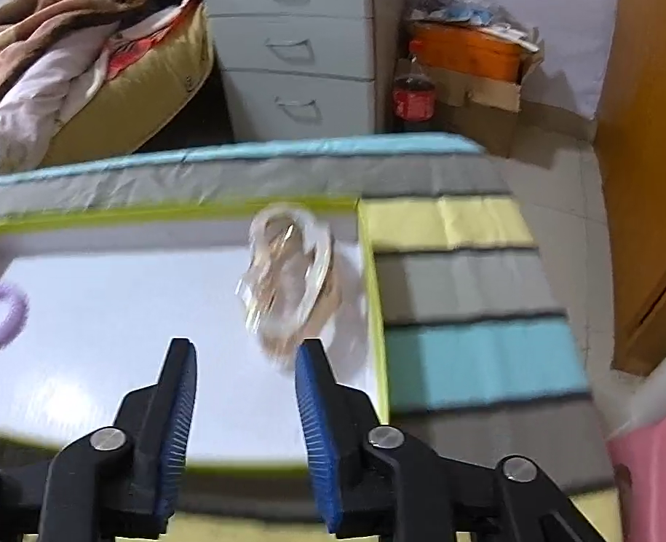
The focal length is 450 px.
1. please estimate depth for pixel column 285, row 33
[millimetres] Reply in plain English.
The estimated depth of pixel column 285, row 33 from the camera is 868 millimetres.
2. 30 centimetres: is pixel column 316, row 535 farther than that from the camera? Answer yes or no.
No
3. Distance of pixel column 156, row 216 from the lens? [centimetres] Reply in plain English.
Pixel column 156, row 216 is at a depth of 26.3 centimetres.
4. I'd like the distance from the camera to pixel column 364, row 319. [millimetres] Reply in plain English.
From the lens, pixel column 364, row 319 is about 244 millimetres away.
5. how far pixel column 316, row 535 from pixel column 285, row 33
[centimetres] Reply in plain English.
The real-world distance between pixel column 316, row 535 and pixel column 285, row 33 is approximately 93.9 centimetres.
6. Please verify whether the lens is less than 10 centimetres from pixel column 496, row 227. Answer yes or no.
No
